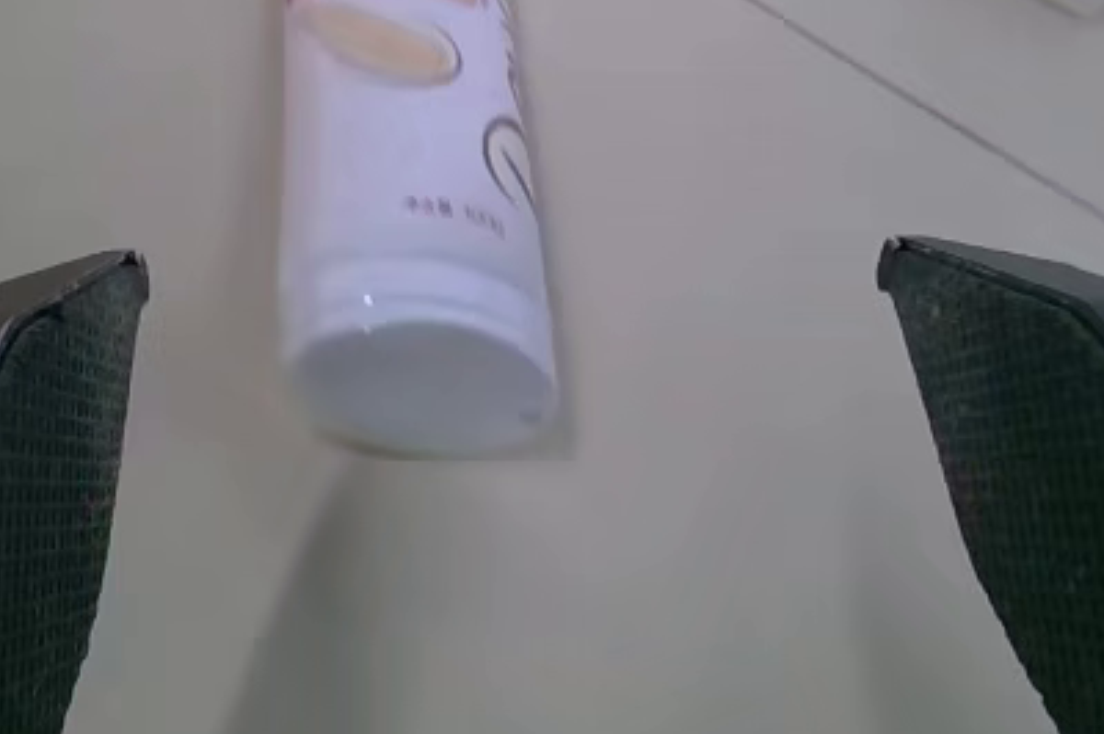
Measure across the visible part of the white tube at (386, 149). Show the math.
Physical span ≈ 4.3 cm
Endpoints: (285, 155), (525, 142)
Span in pixels = sqrt((525 - 285)^2 + (155 - 142)^2) = 240 px
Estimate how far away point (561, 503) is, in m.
0.17
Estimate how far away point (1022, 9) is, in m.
0.35
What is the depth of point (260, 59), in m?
0.22
